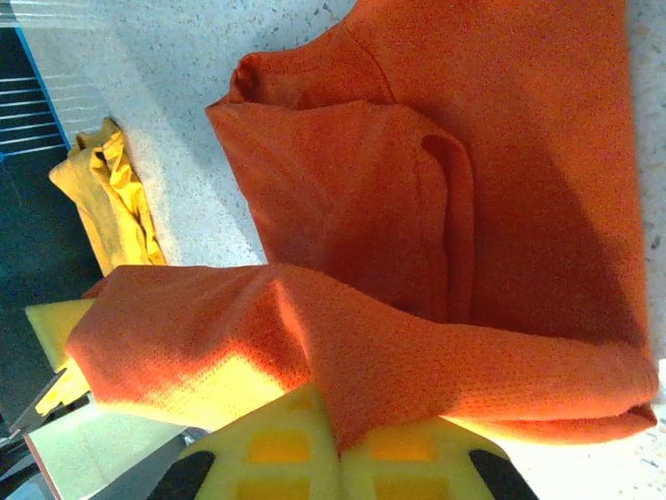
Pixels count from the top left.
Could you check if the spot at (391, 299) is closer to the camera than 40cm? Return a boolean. True
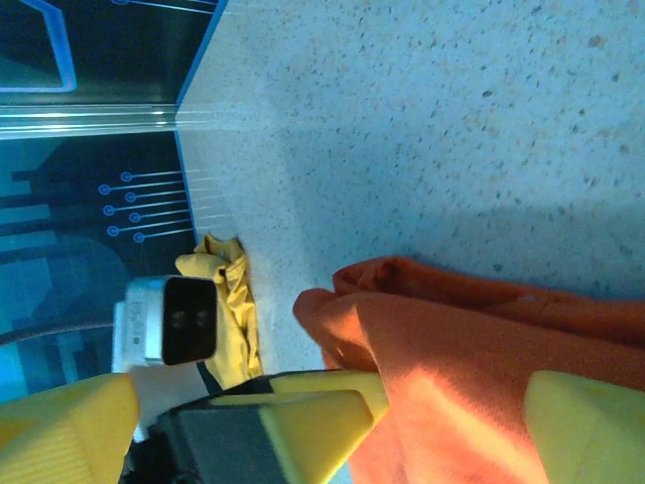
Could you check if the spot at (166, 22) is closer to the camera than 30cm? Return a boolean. False
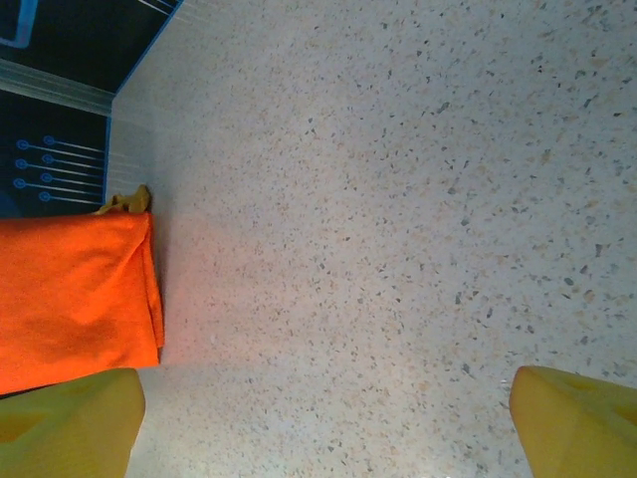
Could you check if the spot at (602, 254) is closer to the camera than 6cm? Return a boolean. False
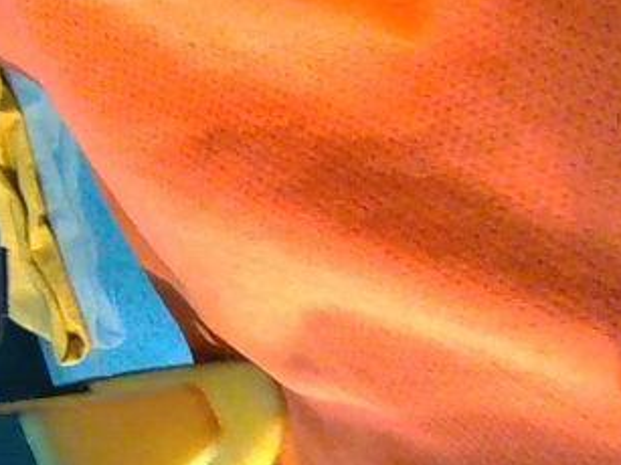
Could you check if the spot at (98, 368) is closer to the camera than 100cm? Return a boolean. True
